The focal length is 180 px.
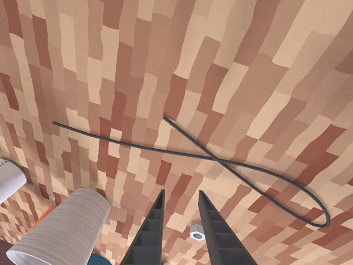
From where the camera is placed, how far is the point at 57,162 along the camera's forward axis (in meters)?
0.234

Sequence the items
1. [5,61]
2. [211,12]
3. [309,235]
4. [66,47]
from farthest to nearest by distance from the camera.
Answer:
[309,235] > [5,61] > [66,47] > [211,12]

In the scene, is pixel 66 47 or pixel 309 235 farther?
pixel 309 235

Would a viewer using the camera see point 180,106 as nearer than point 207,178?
Yes

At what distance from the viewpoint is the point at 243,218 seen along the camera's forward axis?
0.689 ft

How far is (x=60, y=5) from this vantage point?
13.0 centimetres

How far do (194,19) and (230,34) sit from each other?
0.025 m

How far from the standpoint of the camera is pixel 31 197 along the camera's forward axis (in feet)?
1.004

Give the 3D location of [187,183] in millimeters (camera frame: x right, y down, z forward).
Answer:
(12, 57, 200)

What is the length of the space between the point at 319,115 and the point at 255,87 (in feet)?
0.167

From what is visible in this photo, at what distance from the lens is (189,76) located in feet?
0.447

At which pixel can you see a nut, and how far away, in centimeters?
[198, 230], 22.9 centimeters

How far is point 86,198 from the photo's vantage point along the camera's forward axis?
0.237 meters

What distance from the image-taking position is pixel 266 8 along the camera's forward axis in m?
0.106

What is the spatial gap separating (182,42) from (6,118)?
0.739 feet

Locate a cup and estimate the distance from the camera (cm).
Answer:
(64, 234), 19.3 cm

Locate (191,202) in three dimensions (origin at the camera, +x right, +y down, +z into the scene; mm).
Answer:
(18, 84, 216)

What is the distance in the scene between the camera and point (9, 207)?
13.83 inches

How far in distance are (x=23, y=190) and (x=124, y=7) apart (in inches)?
13.24
